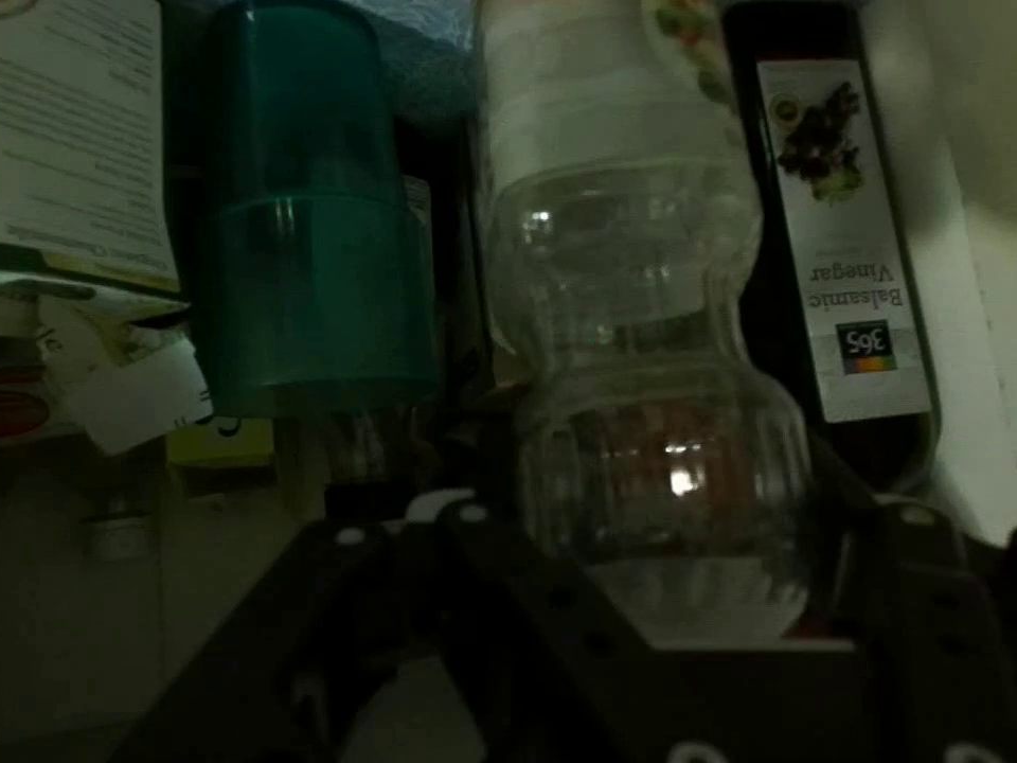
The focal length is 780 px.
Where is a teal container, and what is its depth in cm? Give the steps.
Position in the image: (311, 273)
Endpoints: (208, 212), (403, 199)
Span in pixels = √((403 − 208)² + (212 − 199)²) = 195 px
Physical span ≈ 6.7 cm
Distance = focal length × physical span ÷ span in pixels = 780 × 6.7 ÷ 195 = 26.8 cm
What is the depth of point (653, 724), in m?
0.073
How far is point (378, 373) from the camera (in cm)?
25.4
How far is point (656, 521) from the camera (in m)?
0.142
